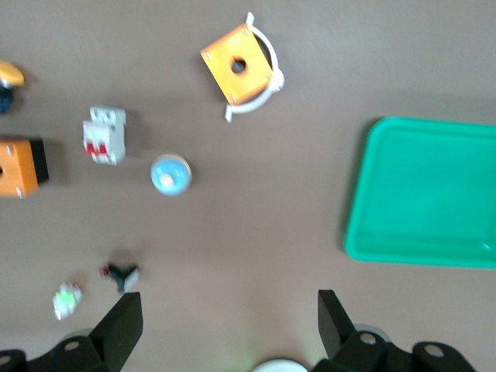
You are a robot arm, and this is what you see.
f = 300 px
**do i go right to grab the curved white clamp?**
yes

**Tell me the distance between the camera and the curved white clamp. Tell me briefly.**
Roughly 46.2 cm.

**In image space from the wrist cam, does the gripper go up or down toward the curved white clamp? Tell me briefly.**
Camera frame says up.

